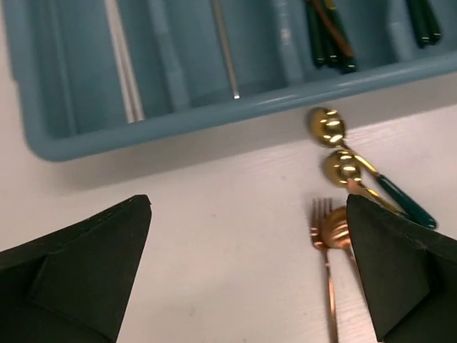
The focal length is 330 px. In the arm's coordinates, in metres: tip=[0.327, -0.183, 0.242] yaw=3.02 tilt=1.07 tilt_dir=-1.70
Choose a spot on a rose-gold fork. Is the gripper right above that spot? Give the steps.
Rose-gold fork: at (331, 297)
Where the gripper would land: (251, 216)
Gap right in the image ~ 0.087 m
Gap up in the image ~ -0.088 m
Image right, in the arm's axes = (cos(yaw), sin(yaw)) = (cos(3.02), sin(3.02)) = (-0.993, 0.121)
Image up, in the arm's axes = (-sin(yaw), cos(yaw)) = (-0.121, -0.993)
Move = gap right * image right + gap up * image up = 0.087 * (-0.993, 0.121) + (-0.088) * (-0.121, -0.993) = (-0.076, 0.098) m
Target = tip + move = (0.327, -0.183) + (-0.076, 0.098) = (0.251, -0.085) m
Distance to move = sqrt((-0.076)**2 + 0.098**2) = 0.124 m
Lined up (within 0.02 m)? 0.124 >= 0.02, so no
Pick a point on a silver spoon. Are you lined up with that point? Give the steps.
Silver spoon: at (219, 25)
Where the gripper would land: (251, 216)
Gap right in the image ~ -0.036 m
Gap up in the image ~ 0.223 m
Image right, in the arm's axes = (cos(yaw), sin(yaw)) = (cos(3.02), sin(3.02)) = (-0.993, 0.121)
Image up, in the arm's axes = (-sin(yaw), cos(yaw)) = (-0.121, -0.993)
Move = gap right * image right + gap up * image up = -0.036 * (-0.993, 0.121) + 0.223 * (-0.121, -0.993) = (0.009, -0.226) m
Target = tip + move = (0.327, -0.183) + (0.009, -0.226) = (0.336, -0.409) m
Distance to move = sqrt(0.009**2 + (-0.226)**2) = 0.226 m
Lined up (within 0.02 m)? 0.226 >= 0.02, so no
